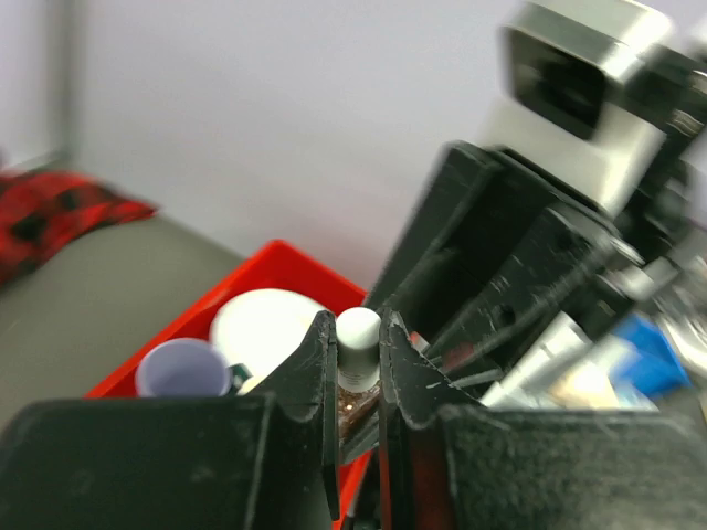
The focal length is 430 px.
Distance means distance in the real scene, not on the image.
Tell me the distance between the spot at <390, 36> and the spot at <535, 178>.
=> roughly 20.2 in
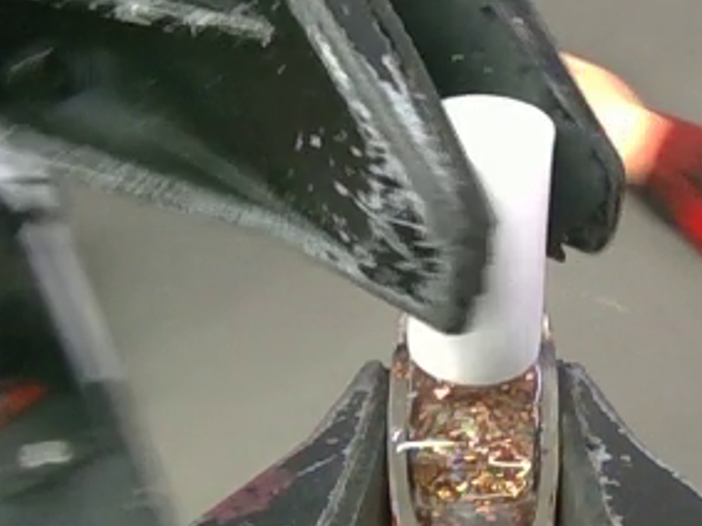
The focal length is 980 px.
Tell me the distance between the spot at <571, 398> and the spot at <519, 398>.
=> roughly 0.5 in
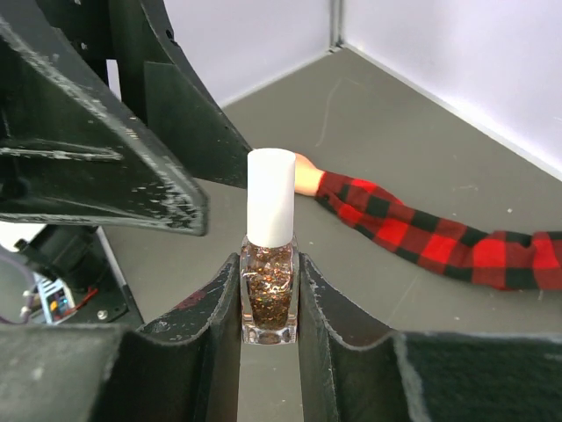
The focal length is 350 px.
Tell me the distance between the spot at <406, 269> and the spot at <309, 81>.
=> roughly 20.0 in
